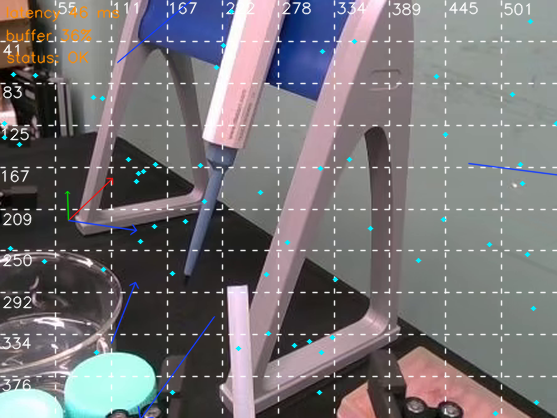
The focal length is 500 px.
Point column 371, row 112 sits 28.9 cm from the camera.
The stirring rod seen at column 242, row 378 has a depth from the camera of 15.8 cm.
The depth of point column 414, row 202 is 74.1 cm.
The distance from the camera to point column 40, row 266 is 26.3 cm.
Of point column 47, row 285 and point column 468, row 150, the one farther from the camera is point column 468, row 150.
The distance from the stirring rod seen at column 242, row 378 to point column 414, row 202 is 62.3 cm.
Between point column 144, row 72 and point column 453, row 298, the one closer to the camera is point column 453, row 298.
